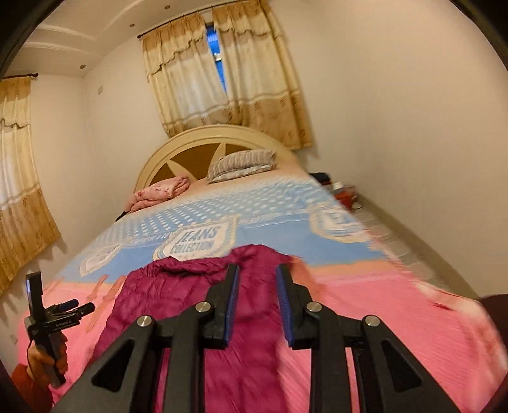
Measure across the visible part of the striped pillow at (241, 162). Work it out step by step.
True size: about 57.4 cm
Opposite edges: (208, 171), (275, 155)
Size in the image = sqrt((275 - 208)^2 + (171 - 155)^2) = 69 px
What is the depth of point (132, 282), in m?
0.450
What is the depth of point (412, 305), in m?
0.236
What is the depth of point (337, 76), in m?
1.382
